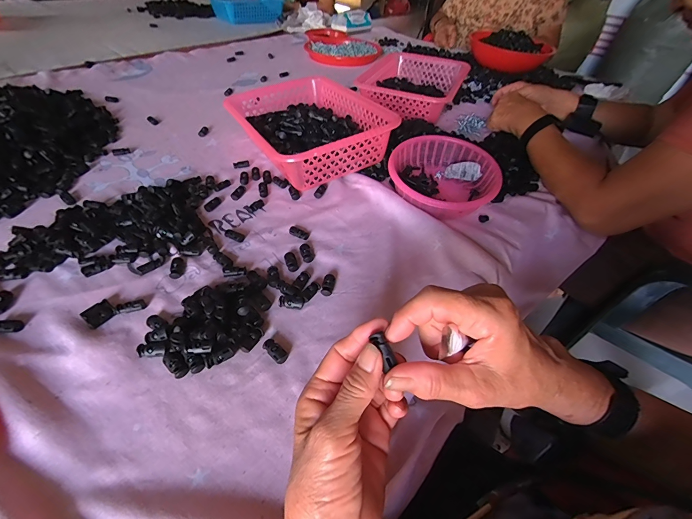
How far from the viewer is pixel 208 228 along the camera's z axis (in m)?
0.470

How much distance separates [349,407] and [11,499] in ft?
0.835

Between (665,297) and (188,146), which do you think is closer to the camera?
(665,297)

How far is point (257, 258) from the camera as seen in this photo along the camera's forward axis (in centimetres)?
43.3

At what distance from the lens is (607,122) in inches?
27.26

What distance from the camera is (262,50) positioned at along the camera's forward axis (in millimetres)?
1036

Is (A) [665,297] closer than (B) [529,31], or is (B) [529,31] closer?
(A) [665,297]

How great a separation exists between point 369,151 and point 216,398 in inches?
15.74

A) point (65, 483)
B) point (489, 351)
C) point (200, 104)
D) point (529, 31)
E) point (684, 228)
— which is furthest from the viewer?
point (529, 31)

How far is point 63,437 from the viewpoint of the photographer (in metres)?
0.276

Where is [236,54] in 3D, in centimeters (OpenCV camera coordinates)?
(-32.5, -60.7, 99.6)

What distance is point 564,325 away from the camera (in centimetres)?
67.2

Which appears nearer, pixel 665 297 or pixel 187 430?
pixel 187 430

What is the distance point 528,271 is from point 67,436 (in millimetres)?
566

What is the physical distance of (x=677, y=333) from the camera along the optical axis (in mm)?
531

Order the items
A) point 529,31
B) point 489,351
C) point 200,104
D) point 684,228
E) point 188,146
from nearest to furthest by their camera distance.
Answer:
1. point 489,351
2. point 684,228
3. point 188,146
4. point 200,104
5. point 529,31

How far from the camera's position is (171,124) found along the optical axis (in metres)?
0.676

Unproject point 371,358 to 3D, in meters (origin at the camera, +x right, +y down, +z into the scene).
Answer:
(0.017, 0.065, 0.223)

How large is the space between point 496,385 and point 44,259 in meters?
0.502

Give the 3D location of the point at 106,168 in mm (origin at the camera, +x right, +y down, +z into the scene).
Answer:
(-395, -151, 557)

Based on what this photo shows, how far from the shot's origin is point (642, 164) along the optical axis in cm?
44.9

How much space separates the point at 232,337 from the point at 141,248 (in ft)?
0.632

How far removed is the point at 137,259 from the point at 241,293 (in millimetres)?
155
